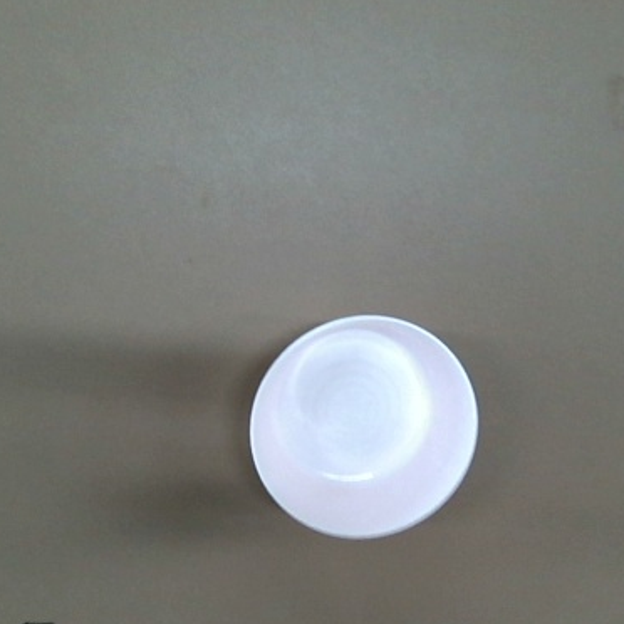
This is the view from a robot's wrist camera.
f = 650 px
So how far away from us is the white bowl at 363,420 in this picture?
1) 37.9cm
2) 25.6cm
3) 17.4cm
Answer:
1
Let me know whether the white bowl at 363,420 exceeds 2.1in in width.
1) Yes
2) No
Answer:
1
